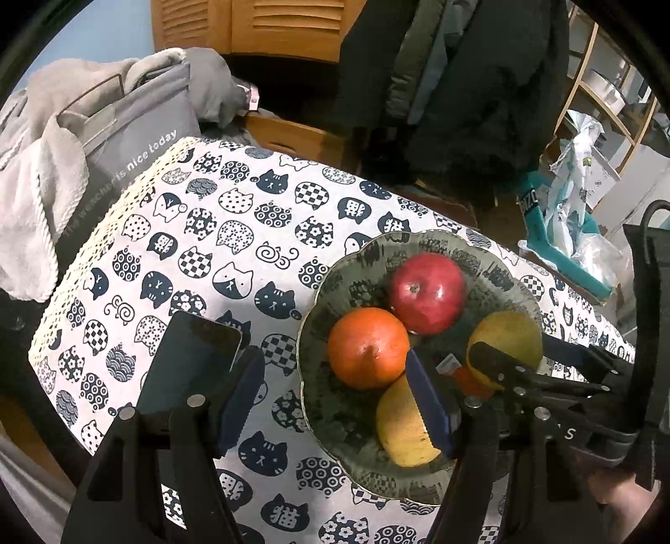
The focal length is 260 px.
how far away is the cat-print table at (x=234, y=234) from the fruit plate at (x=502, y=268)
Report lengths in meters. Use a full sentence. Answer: The distance of the fruit plate at (x=502, y=268) from the cat-print table at (x=234, y=234) is about 0.325 m.
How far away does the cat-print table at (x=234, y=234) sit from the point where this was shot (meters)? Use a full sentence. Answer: From the viewpoint of this photo, the cat-print table at (x=234, y=234) is 0.266 m away.
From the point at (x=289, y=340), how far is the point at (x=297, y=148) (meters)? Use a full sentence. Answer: Measured point to point, the point at (x=289, y=340) and the point at (x=297, y=148) are 0.642 m apart.
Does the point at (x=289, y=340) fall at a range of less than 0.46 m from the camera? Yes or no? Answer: yes
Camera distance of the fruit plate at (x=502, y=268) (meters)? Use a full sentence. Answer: The fruit plate at (x=502, y=268) sits 0.275 m from the camera.
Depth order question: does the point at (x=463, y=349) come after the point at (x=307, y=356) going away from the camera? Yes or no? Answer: yes
